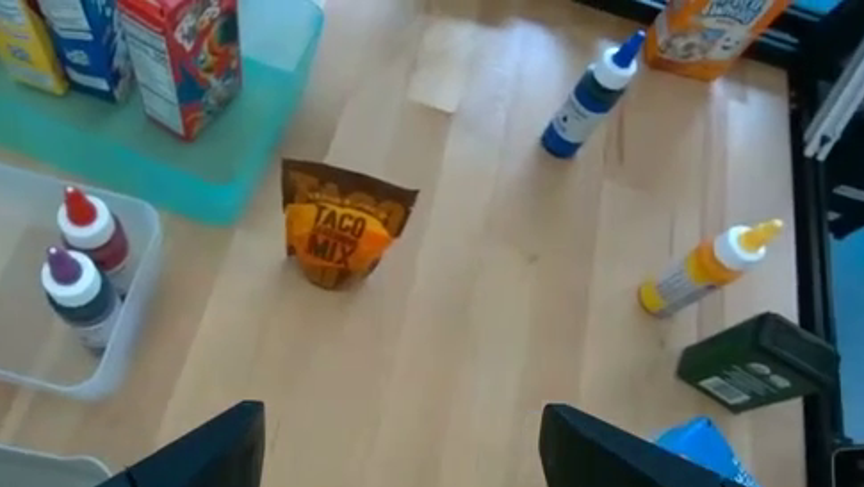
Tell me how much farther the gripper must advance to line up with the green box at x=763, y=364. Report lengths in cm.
About 26cm.

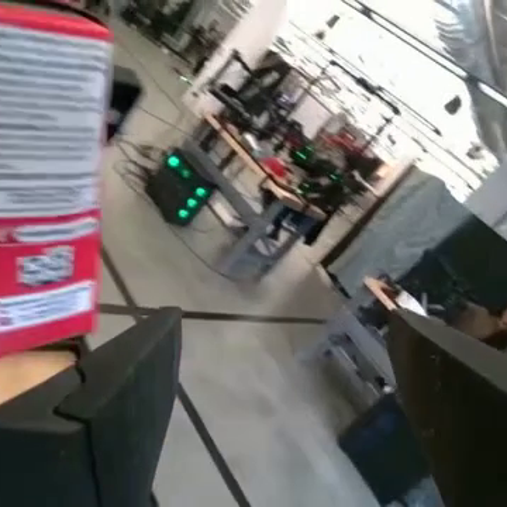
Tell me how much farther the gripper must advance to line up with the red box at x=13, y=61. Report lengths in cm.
About 4cm.

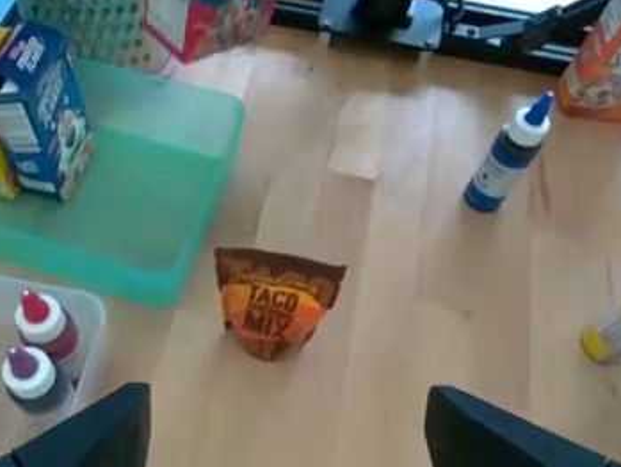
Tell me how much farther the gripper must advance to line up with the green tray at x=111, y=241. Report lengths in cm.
About 38cm.

